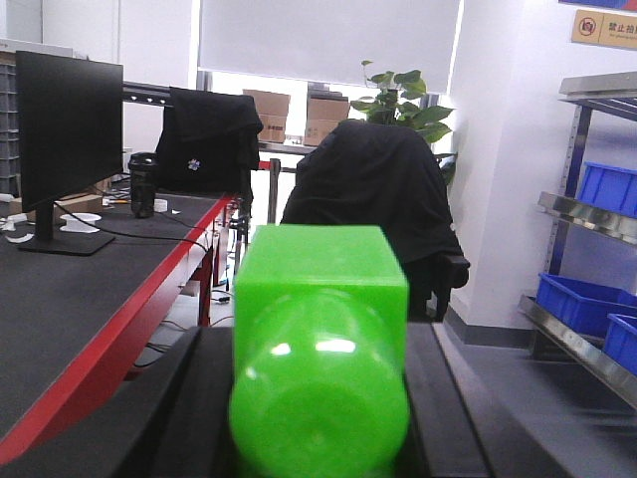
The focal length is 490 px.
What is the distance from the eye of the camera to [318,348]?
7.6 cm

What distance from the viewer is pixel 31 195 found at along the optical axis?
1123mm

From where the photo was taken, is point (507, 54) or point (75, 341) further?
point (507, 54)

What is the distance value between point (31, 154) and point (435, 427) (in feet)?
3.925

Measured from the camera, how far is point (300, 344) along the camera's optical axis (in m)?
0.077

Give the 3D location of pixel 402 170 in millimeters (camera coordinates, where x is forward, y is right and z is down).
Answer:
(1678, 333, -157)

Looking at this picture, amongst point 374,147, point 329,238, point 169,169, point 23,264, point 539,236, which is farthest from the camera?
point 539,236

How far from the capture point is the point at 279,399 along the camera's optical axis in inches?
2.94

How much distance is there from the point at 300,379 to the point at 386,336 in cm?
1.8

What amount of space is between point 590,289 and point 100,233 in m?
2.509

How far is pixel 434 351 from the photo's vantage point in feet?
0.323

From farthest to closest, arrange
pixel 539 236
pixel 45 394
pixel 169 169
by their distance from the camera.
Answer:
pixel 539 236, pixel 169 169, pixel 45 394

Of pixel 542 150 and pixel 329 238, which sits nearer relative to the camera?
pixel 329 238

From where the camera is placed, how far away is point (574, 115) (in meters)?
2.778

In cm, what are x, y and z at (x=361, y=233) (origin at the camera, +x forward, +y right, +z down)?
(11.0, 1.3, 0.4)

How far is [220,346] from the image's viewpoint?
10.2 centimetres

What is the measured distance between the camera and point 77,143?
1.337 meters

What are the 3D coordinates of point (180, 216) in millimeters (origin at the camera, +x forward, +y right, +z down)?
(1771, -450, 0)

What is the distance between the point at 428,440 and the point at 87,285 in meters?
1.043

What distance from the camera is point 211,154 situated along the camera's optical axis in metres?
2.430

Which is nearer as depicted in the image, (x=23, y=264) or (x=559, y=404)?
(x=23, y=264)

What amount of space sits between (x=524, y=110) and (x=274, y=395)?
3076 millimetres

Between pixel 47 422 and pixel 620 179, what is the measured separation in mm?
2444
